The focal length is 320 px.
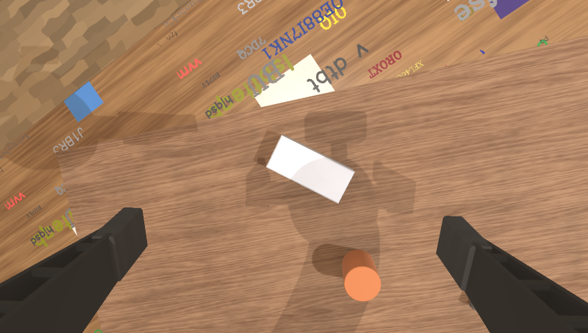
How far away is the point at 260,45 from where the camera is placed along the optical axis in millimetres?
370

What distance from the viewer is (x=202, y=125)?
385mm

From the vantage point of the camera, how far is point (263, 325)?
1.316 ft

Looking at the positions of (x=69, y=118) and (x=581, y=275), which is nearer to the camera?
(x=581, y=275)

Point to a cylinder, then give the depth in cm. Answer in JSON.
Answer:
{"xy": [360, 275], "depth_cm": 33.1}

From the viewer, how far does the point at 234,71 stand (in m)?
0.376

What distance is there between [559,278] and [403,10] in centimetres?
34.2

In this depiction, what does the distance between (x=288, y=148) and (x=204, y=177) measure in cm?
11.5

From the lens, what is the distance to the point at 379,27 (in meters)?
0.355

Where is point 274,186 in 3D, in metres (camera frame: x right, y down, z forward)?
(-0.023, 0.023, 0.383)

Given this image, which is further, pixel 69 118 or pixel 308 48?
pixel 69 118

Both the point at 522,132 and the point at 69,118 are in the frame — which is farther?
the point at 69,118

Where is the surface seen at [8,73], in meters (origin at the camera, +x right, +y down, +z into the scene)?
(-0.940, -0.307, 1.069)

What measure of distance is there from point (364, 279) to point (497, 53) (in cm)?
27.7

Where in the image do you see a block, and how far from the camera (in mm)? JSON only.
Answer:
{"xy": [310, 168], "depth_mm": 347}

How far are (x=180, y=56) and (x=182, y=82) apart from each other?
0.100 feet

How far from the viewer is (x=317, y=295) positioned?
390 mm

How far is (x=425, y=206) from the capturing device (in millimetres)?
367

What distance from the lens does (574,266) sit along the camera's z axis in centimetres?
35.7
